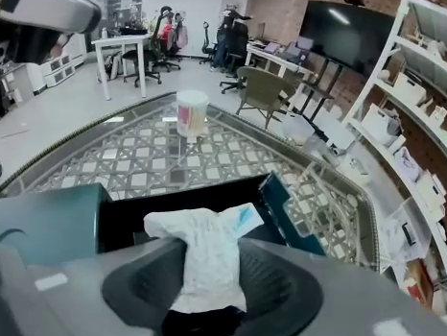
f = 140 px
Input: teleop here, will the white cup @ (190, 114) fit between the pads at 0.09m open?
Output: yes
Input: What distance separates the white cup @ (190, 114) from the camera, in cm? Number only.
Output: 23.2
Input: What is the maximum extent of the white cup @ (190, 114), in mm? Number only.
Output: 87
